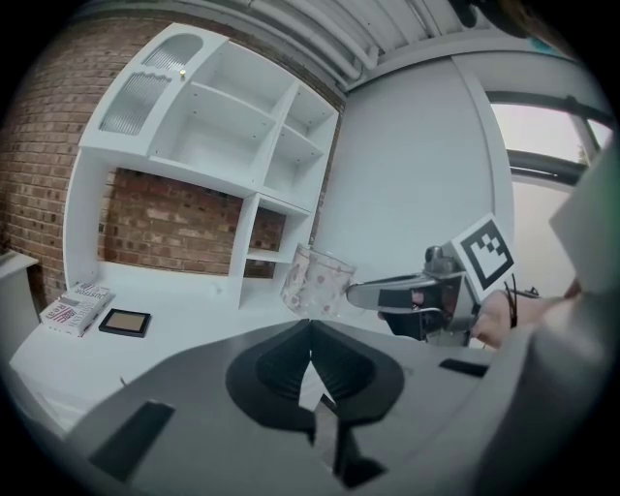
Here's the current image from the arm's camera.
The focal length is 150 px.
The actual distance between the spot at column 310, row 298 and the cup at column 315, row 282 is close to 2.1 centimeters.
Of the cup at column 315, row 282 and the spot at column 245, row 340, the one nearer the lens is the spot at column 245, row 340.
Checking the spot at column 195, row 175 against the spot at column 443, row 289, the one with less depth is the spot at column 443, row 289.
